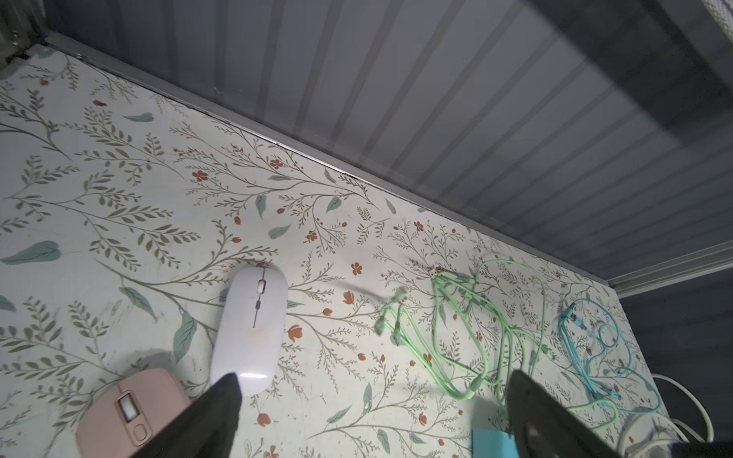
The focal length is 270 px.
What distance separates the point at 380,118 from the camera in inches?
15.66

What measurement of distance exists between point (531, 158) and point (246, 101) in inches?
17.47

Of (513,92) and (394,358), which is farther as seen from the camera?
(513,92)

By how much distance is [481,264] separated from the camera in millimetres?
475

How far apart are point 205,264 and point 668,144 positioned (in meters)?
0.638

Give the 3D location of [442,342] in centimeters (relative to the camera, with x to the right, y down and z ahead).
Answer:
(10.5, 14.5, 36.4)

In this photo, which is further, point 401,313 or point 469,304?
point 469,304

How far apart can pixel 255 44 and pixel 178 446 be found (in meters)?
0.384

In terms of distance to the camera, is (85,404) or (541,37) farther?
(541,37)

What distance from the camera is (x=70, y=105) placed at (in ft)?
0.948

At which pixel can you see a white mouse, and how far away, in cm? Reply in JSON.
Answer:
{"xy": [249, 329], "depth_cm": 24.7}

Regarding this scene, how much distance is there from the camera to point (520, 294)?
1.600 feet

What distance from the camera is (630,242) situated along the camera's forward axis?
57.8 cm

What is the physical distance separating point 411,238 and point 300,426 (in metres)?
0.271

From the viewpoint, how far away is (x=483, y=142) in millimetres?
413

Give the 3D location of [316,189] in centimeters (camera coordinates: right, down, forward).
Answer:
(-7.1, -5.2, 38.5)

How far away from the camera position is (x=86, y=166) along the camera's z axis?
10.62 inches

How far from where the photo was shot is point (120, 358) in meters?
0.218
